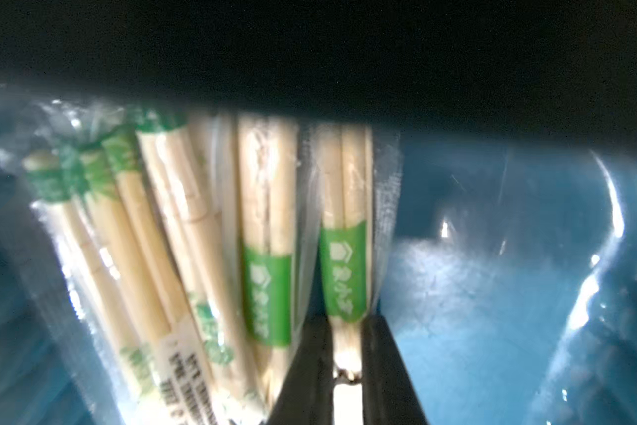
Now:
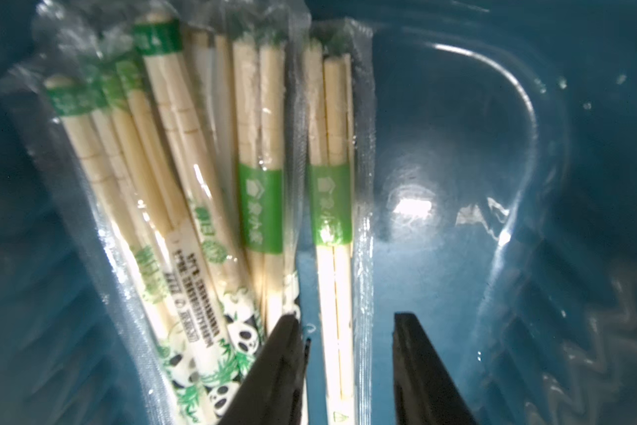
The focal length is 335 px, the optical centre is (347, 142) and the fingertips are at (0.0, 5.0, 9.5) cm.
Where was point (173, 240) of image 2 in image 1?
[169, 343]
